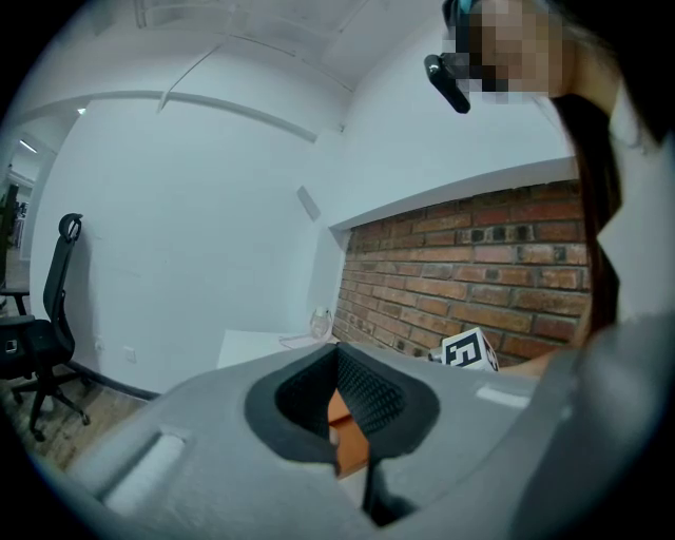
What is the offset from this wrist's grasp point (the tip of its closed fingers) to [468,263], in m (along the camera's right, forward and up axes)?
(0.397, 0.299, 0.069)

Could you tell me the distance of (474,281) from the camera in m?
0.386

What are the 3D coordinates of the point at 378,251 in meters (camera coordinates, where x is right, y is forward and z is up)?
(0.205, 0.782, 0.084)

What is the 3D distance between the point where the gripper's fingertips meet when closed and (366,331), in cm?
67.9

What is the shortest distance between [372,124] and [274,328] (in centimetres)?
140.6

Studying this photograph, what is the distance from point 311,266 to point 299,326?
0.388 m

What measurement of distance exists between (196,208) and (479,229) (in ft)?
4.279

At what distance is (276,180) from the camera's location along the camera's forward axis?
0.941m

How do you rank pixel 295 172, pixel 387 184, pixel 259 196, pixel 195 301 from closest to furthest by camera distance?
pixel 387 184 < pixel 195 301 < pixel 259 196 < pixel 295 172

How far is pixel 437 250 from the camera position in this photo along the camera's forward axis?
511mm

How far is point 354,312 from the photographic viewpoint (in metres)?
0.834

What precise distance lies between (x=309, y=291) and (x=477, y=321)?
0.802 m

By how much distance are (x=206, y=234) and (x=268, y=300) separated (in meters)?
0.535

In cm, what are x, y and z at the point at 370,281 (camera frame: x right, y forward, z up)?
(16.7, 78.2, -6.4)

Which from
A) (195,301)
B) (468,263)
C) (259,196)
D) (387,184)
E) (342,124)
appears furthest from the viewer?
(342,124)

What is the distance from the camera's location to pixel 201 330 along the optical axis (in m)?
0.731

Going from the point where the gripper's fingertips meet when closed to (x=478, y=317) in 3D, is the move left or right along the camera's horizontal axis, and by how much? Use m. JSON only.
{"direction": "right", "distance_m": 0.392}

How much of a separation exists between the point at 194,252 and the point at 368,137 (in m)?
1.190

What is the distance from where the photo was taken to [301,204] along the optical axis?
40.65 inches

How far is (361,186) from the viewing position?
731 mm

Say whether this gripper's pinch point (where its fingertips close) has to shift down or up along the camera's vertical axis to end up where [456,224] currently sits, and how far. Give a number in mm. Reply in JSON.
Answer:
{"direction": "up", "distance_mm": 204}

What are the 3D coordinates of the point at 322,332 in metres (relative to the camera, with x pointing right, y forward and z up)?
(-0.083, 0.844, -0.359)

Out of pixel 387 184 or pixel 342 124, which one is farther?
pixel 342 124

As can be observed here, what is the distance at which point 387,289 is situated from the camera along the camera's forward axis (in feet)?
2.225

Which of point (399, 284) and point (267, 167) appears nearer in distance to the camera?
point (399, 284)

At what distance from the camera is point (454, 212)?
0.469 m

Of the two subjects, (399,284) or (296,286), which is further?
(296,286)
